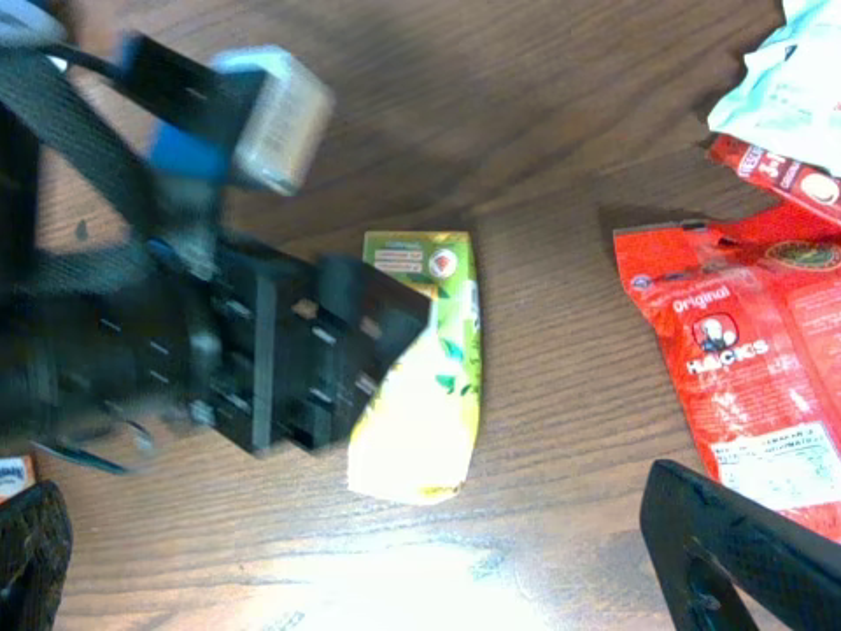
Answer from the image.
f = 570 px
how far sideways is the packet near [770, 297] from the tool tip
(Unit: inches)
7.4 in right
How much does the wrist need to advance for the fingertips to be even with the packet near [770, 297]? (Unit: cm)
approx. 16.0 cm
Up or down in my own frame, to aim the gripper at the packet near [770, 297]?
down
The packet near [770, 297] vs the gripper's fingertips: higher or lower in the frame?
higher
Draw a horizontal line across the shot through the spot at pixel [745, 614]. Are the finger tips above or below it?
above
